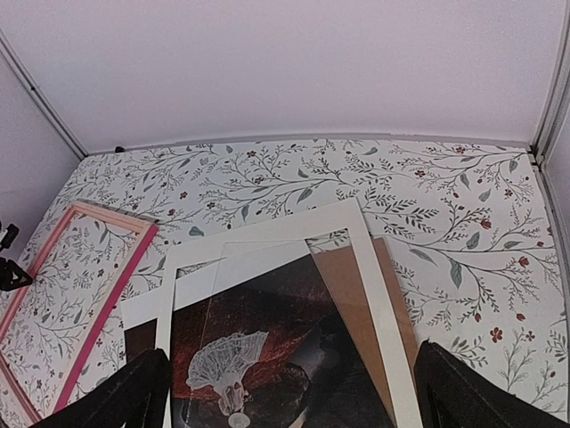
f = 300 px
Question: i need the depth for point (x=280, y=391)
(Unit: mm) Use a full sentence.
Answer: The distance from the camera to point (x=280, y=391) is 291 mm.

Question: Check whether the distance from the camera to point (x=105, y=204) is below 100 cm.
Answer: yes

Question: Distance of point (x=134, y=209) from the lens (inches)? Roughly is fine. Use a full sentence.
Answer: Point (x=134, y=209) lies at roughly 22 in from the camera.

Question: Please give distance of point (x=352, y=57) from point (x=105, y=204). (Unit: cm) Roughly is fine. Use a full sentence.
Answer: A straight line from point (x=352, y=57) to point (x=105, y=204) would be 58 cm long.

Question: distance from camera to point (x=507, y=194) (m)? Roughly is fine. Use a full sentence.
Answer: Point (x=507, y=194) lies at roughly 0.36 m from the camera.

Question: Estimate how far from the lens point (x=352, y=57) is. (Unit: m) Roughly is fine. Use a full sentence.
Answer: Measured from the camera, point (x=352, y=57) is 0.42 m away.

